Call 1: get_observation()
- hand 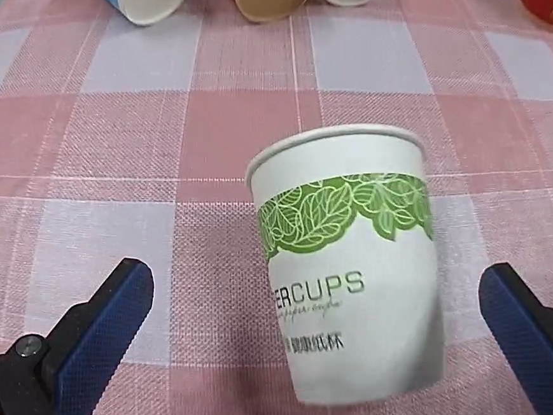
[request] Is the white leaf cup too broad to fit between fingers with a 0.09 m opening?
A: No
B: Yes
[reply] A: No
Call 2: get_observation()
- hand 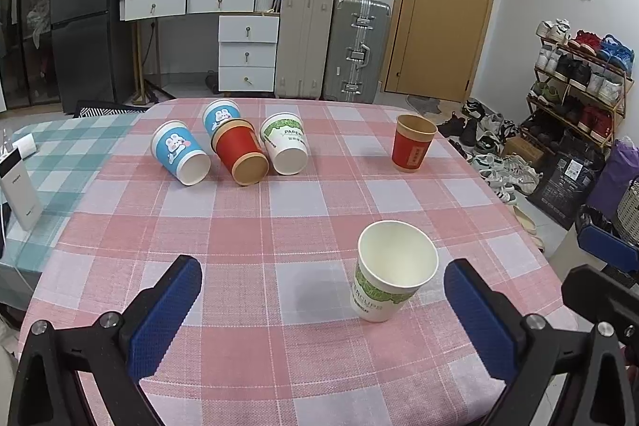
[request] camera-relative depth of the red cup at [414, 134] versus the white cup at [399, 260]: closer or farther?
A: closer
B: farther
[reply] B: farther
